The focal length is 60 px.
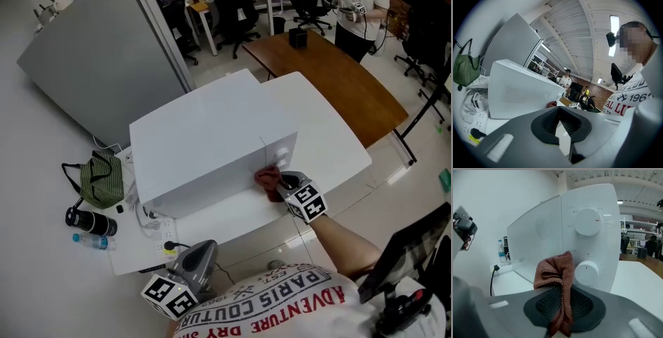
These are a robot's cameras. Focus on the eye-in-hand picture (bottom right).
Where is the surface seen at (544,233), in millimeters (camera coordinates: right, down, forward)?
(-30, -47, 142)

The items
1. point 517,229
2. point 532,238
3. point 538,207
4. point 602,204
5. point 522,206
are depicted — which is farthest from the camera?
point 522,206

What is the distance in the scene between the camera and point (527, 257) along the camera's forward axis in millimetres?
208

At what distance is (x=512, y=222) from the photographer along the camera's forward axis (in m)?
0.628

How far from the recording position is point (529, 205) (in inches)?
29.58

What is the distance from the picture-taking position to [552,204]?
11.5 cm

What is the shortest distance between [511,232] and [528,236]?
164 mm

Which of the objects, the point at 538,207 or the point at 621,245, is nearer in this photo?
the point at 538,207

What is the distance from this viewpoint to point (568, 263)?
10.1 cm

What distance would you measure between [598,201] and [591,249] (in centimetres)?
8.0

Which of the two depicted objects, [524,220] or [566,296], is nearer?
[566,296]

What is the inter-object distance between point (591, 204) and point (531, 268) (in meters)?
0.236

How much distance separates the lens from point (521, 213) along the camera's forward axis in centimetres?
69.1

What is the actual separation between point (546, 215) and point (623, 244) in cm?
208.5

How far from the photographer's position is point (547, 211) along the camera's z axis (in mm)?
125

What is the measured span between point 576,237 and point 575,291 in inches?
3.42

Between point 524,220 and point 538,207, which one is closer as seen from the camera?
point 538,207

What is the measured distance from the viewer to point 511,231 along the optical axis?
260 mm

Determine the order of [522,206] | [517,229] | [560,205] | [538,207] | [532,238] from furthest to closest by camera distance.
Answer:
[522,206], [517,229], [532,238], [538,207], [560,205]

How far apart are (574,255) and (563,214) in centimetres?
8.1

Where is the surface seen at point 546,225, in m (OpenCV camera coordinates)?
(-0.027, -0.064, 0.135)

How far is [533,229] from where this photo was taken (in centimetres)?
15.9

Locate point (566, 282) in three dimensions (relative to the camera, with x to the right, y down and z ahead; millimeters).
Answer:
(12, 44, 93)
